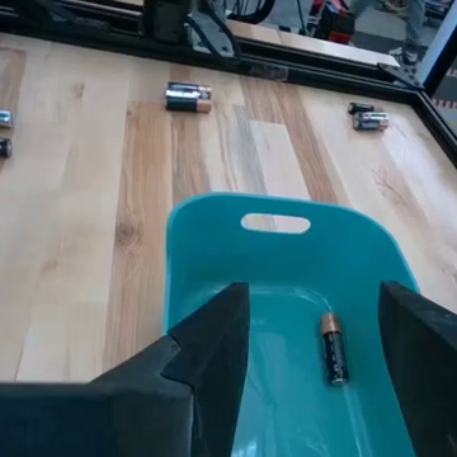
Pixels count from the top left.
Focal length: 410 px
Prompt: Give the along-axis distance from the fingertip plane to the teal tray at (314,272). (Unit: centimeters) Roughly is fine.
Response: 18 cm

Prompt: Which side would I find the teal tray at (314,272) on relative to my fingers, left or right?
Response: right

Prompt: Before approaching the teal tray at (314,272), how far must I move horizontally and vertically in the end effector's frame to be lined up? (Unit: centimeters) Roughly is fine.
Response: right 2 cm, then down 8 cm

